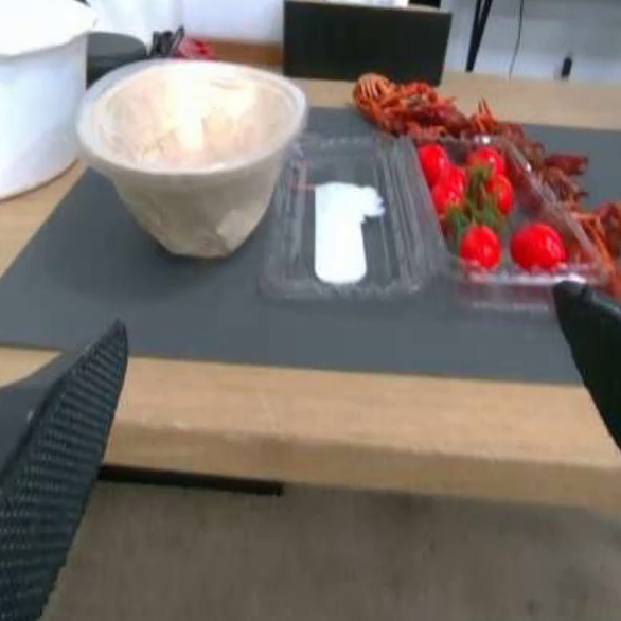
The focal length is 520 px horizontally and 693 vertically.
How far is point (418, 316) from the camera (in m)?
0.31
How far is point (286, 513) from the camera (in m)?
1.15
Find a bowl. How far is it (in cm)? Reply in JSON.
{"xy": [190, 139], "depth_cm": 41.6}
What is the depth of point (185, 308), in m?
0.30
